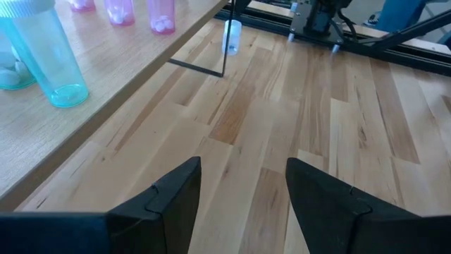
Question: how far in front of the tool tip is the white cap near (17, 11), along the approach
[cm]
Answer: 0.9

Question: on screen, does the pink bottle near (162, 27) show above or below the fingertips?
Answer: above

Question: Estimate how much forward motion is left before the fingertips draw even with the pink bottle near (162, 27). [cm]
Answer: 12.9

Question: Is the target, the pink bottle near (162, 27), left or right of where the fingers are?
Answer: left

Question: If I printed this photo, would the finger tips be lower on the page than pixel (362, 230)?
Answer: no

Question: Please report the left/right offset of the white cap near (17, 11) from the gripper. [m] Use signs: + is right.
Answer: -0.097

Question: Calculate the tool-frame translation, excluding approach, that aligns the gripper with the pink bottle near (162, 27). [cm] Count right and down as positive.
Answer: [-7.0, -7.2]

